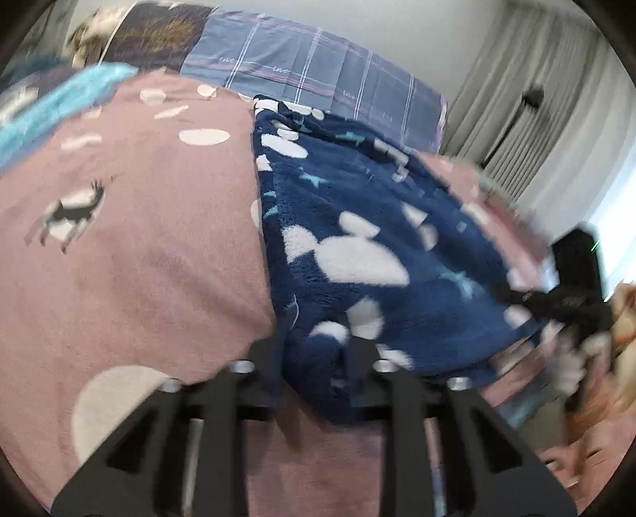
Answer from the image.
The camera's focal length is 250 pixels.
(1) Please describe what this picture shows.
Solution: A black gripper is holding the edge of a dark blue patterned cloth that lies on a bed with a pink patterned cover, with pillows and curtains in the background.
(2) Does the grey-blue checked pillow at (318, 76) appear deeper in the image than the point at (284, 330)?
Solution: yes
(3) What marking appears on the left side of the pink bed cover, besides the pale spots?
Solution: It bears a dark deer-like animal figure set against a pale patch.
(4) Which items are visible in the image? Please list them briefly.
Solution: Gripper, blue cloth, pink bed cover, pillows, curtains
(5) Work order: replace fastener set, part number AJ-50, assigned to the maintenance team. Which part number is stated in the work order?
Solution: The stated part number is AJ-50.
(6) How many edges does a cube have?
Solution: Twelve edges
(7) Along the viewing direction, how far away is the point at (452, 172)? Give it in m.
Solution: ~0.872 m
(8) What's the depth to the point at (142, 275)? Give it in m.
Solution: ~0.108 m
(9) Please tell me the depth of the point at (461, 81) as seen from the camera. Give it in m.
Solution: ~1.188 m
